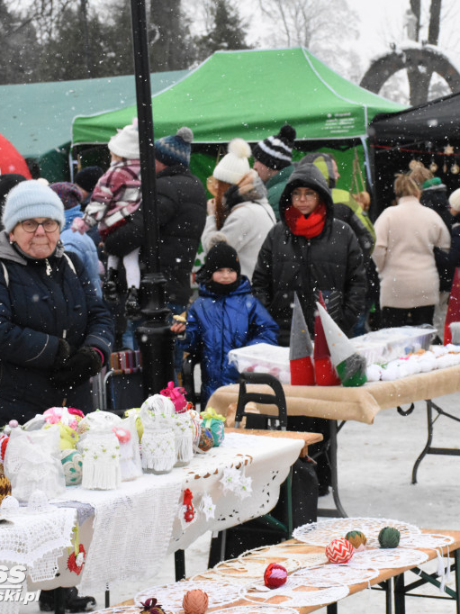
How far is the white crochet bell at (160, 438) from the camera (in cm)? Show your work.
Opposite edges: (157, 394), (158, 474)
Physical span ~ 25.8 cm
Span in the image = sqrt((158 - 157)**2 + (474 - 394)**2) = 80 px
Focal length ~ 1030 px
Depth = focal length * physical span / span in the image = 1030 * 25.8 / 80 = 332.2 cm
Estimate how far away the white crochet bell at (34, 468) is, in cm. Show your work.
Opposite edges: (20, 427), (20, 501)
Physical span ~ 21.2 cm
Span in the image = 501 - 427 = 74 px
Depth = focal length * physical span / span in the image = 1030 * 21.2 / 74 = 295.1 cm
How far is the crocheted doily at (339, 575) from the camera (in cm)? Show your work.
Opposite edges: (295, 571), (376, 576)
Physical span ~ 25.5 cm
Span in the image = sqrt((376 - 295)**2 + (576 - 571)**2) = 81 px
Depth = focal length * physical span / span in the image = 1030 * 25.5 / 81 = 324.3 cm
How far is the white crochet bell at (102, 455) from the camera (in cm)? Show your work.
Opposite edges: (100, 410), (99, 490)
Physical span ~ 23.8 cm
Span in the image = sqrt((100 - 99)**2 + (490 - 410)**2) = 80 px
Depth = focal length * physical span / span in the image = 1030 * 23.8 / 80 = 306.4 cm
